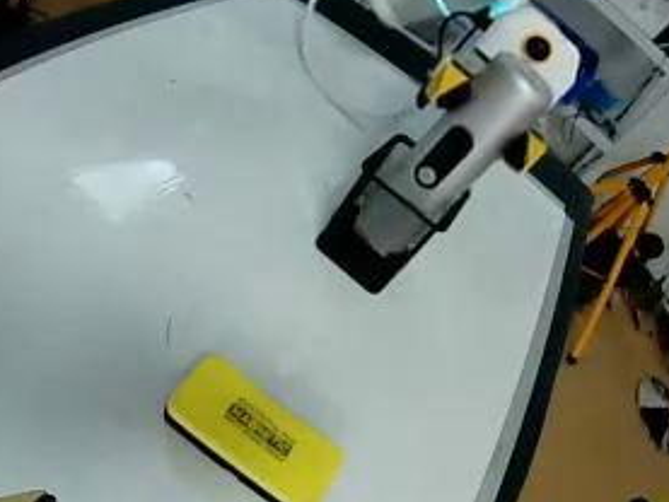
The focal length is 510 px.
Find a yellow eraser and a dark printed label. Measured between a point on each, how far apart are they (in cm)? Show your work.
Yellow eraser: pixel (286, 459), depth ≈ 29.2 cm
Dark printed label: pixel (242, 416), depth ≈ 29.5 cm
Offset across the image ≈ 3.7 cm
Depth offset = 29.5 - 29.2 = 0.3 cm
Distance = √(offset across the image² + depth offset²) = √(3.7² + 0.3²) = 3.7 cm
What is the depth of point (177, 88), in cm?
47.0
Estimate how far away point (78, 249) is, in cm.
33.2
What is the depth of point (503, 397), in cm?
43.3
